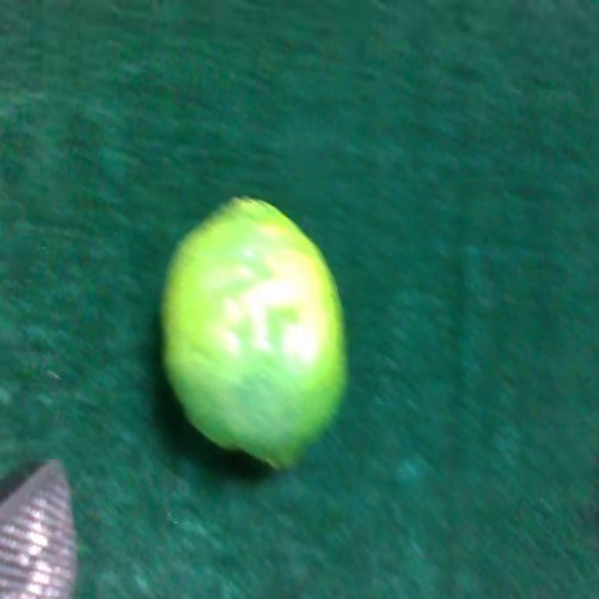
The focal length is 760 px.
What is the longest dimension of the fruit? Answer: 8.4 cm.
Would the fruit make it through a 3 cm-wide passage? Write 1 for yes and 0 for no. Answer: 0
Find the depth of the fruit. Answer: 22.8 cm.
